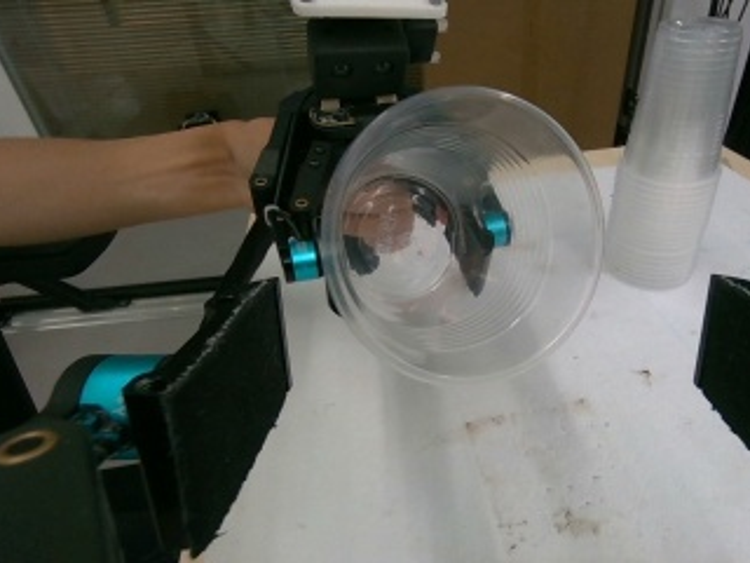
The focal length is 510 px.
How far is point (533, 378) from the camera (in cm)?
32.2
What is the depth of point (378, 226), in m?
0.216
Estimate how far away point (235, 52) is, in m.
2.257
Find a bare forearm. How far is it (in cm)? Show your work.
Location: (33, 191)
Edges: (103, 140), (109, 229)
Size in the image = √((109 - 103)² + (229 - 140)²) = 89 px
Actual size ≈ 5.9 cm
Depth = focal length × actual size / size in the image = 510 × 5.9 / 89 = 33.8 cm
